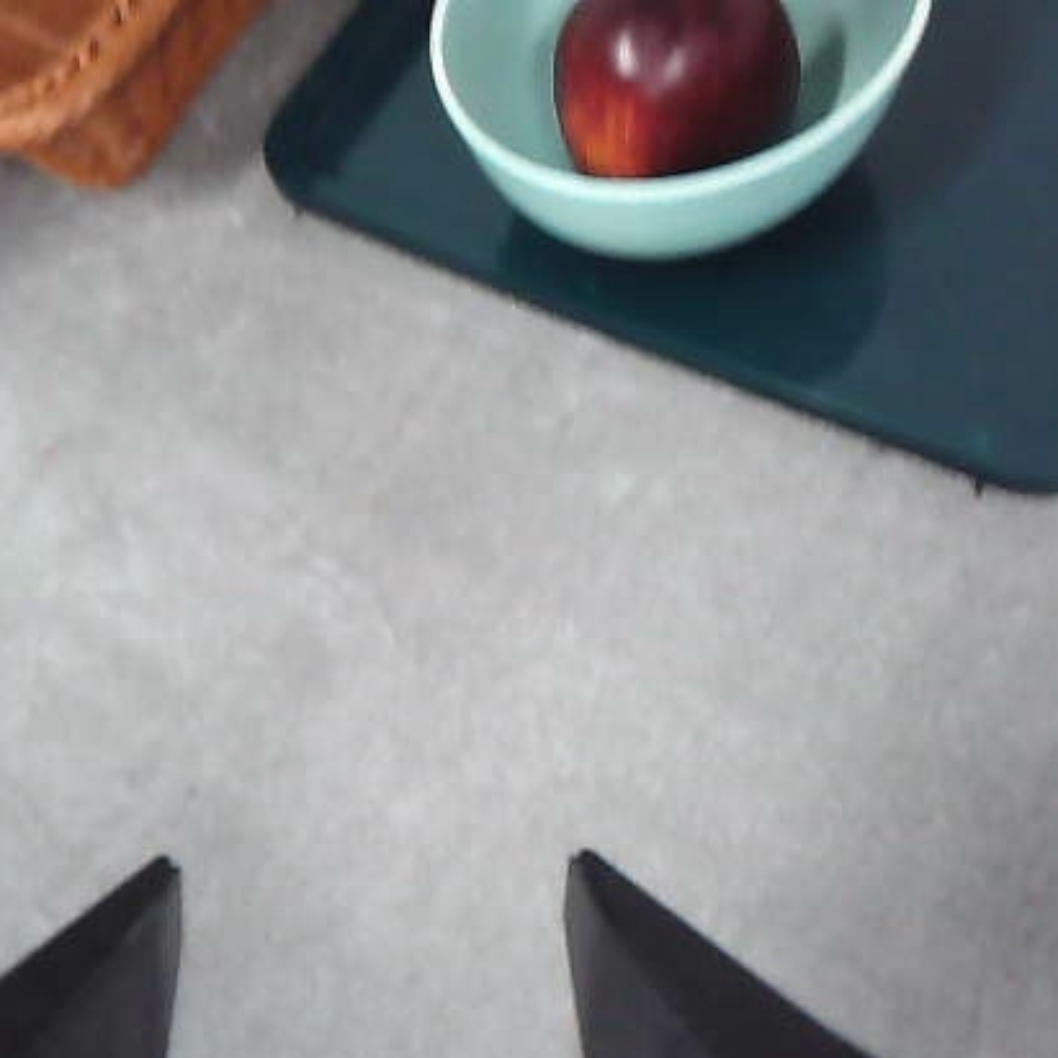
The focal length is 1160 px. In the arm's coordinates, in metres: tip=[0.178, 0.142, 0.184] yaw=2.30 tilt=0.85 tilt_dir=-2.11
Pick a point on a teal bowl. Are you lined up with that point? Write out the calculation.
Teal bowl: at (492, 45)
Where the gripper would land, going straight down: (593, 1033)
Error right in the picture ≈ -0.004 m
Error up in the picture ≈ 0.255 m
Picture right, in the arm's axes = (cos(yaw), sin(yaw)) = (cos(2.30), sin(2.30)) = (-0.666, 0.746)
Picture up, in the arm's axes = (-sin(yaw), cos(yaw)) = (-0.746, -0.666)
Move = error right × picture right + error up × picture up = -0.004 × (-0.666, 0.746) + 0.255 × (-0.746, -0.666) = (-0.188, -0.173) m
Goal = tip + move = (0.178, 0.142) + (-0.188, -0.173) = (-0.010, -0.031) m
Length of the move = √((-0.188)² + (-0.173)²) = 0.255 m
Lined up (within 0.02 m)? 0.255 ≥ 0.02, so no
